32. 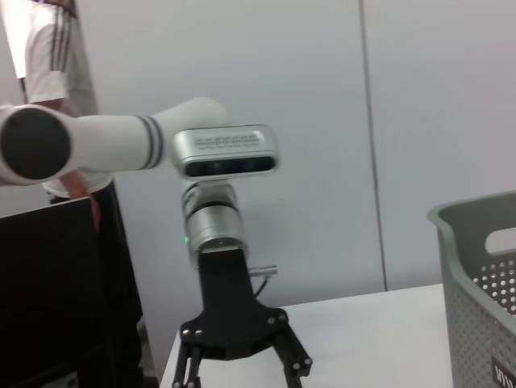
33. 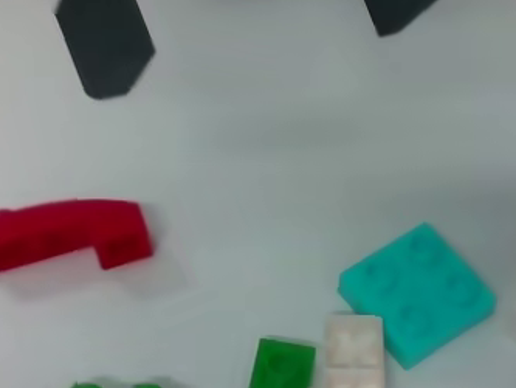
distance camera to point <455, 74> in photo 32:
70.6 centimeters
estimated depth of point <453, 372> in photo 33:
24.9 centimeters
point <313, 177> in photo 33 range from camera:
29.1 centimeters
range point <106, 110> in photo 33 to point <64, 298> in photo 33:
7.1 centimeters
